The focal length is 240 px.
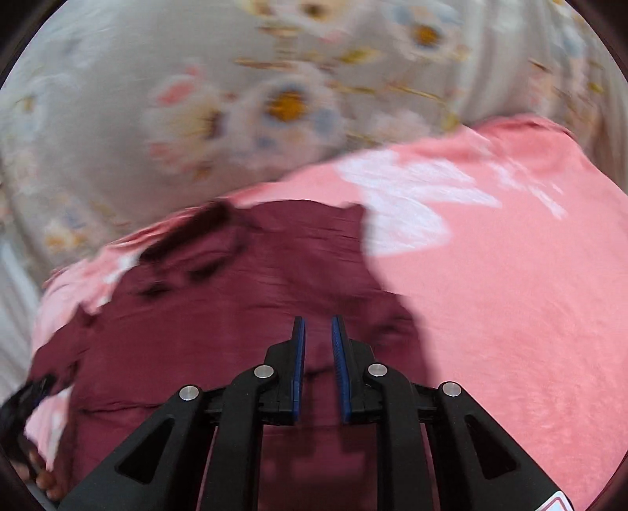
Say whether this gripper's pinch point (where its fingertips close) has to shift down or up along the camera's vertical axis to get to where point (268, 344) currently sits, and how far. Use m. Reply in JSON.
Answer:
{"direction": "down", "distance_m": 0.028}

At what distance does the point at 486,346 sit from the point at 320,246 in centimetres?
17.4

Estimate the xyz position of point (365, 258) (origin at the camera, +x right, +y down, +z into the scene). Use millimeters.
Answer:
(46, -3, 220)

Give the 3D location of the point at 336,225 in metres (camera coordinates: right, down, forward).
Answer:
(0.024, -0.040, 0.266)

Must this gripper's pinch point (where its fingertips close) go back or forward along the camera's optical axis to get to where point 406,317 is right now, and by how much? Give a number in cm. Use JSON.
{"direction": "forward", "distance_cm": 2.6}

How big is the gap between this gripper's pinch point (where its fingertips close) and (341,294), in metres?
0.065

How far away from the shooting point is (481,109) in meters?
0.330

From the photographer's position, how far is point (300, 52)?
27.8cm

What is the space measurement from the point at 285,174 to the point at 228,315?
1.048ft

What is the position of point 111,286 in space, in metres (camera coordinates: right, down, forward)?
(-0.455, 0.056, 0.399)

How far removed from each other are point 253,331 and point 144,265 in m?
0.285

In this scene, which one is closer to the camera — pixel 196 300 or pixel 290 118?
pixel 196 300

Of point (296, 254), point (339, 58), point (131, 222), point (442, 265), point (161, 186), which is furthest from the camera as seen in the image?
point (131, 222)

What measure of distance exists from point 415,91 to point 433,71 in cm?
6.1

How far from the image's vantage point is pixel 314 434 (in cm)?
11.6

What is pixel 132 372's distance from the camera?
201 mm

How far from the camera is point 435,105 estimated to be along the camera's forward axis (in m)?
0.355

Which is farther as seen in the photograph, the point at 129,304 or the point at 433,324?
the point at 129,304

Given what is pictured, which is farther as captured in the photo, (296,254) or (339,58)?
(339,58)

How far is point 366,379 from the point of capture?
0.244ft

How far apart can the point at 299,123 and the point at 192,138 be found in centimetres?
18.7

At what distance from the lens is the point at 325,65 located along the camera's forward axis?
0.304 m

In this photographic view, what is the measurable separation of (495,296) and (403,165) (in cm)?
28.3

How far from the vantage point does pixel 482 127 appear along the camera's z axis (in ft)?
1.130

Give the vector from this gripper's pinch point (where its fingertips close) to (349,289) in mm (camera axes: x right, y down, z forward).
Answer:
(26, -14, 60)

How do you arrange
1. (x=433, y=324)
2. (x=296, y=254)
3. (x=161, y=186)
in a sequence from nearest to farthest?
(x=433, y=324)
(x=296, y=254)
(x=161, y=186)

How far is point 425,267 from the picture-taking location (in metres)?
0.201
